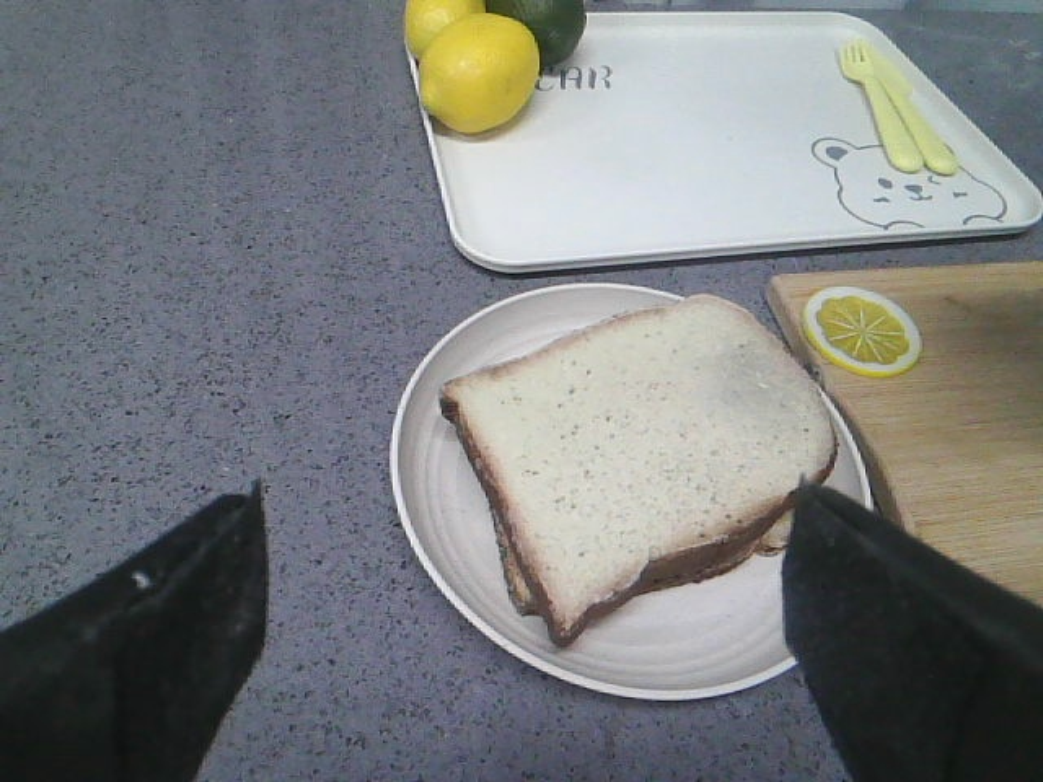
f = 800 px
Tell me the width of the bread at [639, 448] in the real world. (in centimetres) Around 14.3 cm across.
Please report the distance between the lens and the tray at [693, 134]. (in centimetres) Roughly 53.5 cm from the viewpoint.
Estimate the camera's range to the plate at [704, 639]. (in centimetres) Maybe 30.5 cm.
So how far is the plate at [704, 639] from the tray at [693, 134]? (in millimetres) My estimate is 346 mm.
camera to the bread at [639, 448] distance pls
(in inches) Approximately 12.0 in.
